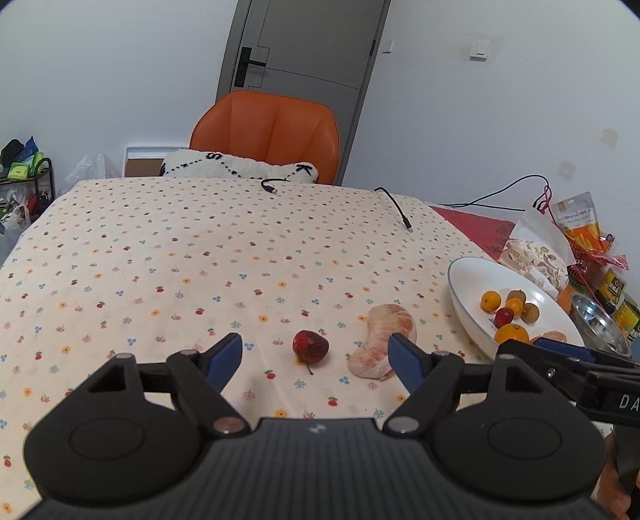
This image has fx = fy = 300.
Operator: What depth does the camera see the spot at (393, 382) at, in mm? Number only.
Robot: 211
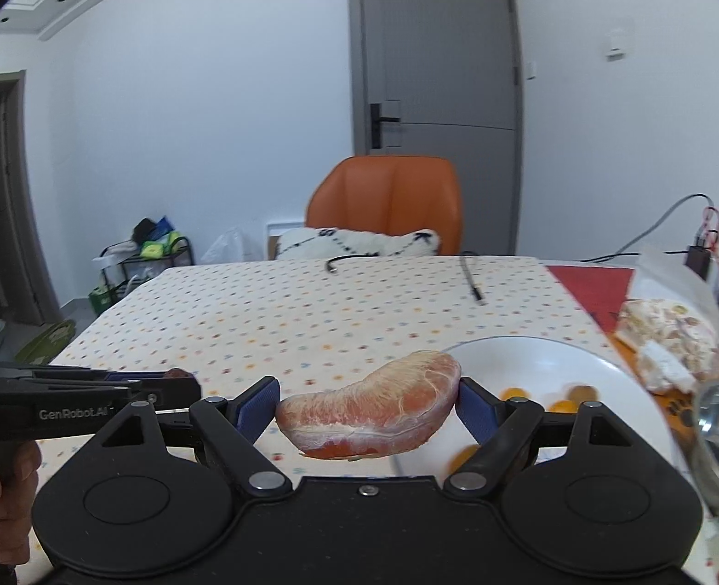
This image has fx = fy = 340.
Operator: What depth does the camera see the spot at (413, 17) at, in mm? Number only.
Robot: 1316
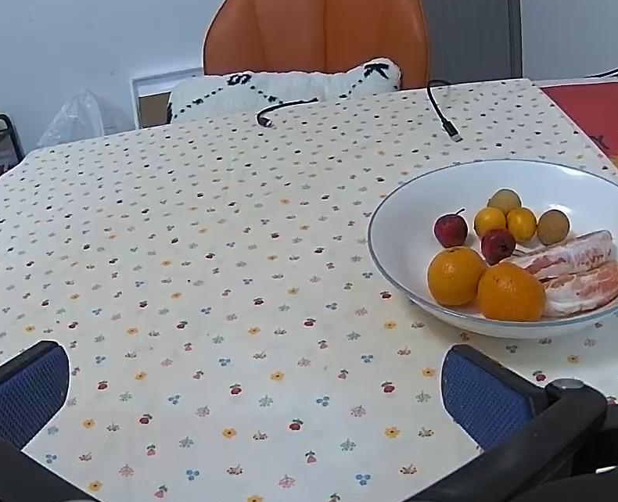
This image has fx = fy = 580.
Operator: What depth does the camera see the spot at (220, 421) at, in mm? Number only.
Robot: 324
